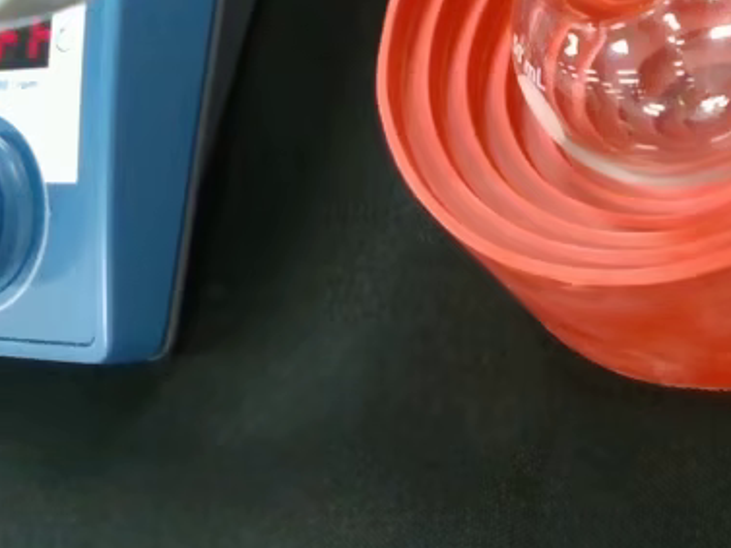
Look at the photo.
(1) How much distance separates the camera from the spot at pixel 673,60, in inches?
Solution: 6.6
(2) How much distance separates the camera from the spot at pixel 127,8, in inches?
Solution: 9.0
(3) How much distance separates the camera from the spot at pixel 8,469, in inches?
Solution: 10.3
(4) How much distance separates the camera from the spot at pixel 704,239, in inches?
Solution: 6.2
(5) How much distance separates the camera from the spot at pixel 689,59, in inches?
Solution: 6.6
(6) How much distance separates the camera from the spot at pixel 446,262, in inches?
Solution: 9.0
